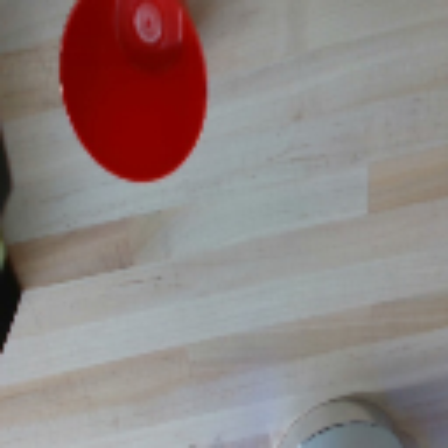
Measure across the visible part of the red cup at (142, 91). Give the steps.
Physical span ≈ 7.5 cm
Opposite edges: (64, 91), (204, 91)
Span in the image = 204 - 64 = 140 px
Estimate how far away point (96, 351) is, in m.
0.382
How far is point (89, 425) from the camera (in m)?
0.414
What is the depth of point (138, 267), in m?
0.354
